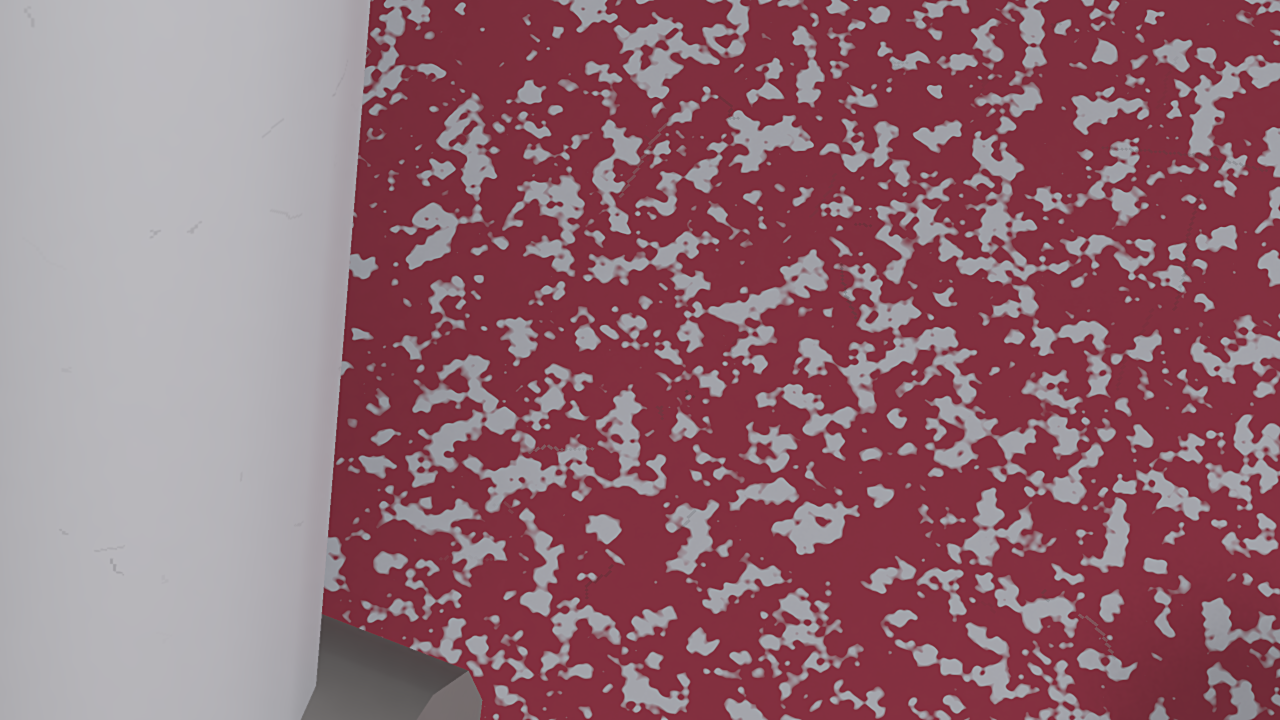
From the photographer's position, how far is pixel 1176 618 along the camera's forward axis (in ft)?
3.34

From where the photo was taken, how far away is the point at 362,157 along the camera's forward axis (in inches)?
42.06

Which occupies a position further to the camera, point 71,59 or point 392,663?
point 392,663

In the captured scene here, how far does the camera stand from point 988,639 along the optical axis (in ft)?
3.33

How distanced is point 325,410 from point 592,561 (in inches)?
13.15

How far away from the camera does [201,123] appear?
61.8cm

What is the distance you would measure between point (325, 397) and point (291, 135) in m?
0.07

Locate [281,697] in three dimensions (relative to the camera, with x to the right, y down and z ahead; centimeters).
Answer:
(-5.0, 4.7, 72.5)

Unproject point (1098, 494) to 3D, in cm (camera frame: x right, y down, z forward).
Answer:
(9.2, 2.7, 103.2)

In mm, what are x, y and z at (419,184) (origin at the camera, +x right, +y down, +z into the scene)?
(-46, -36, 1065)

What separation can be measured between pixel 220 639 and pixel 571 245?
1.206 feet

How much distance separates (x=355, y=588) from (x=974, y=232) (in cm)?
15.0

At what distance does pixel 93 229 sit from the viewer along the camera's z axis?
628 mm

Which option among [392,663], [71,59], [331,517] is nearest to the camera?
[71,59]

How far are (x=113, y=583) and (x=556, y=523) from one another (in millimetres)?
351

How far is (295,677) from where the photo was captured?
2.387 ft

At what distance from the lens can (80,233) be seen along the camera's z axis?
62.8 centimetres

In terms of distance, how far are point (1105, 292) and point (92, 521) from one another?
16.54 inches

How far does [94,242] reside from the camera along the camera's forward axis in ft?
2.06

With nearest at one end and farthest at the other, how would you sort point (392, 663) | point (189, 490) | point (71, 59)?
point (71, 59)
point (189, 490)
point (392, 663)

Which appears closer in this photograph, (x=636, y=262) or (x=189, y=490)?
(x=189, y=490)

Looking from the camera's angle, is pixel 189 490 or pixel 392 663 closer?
pixel 189 490

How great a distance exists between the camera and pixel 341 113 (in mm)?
643
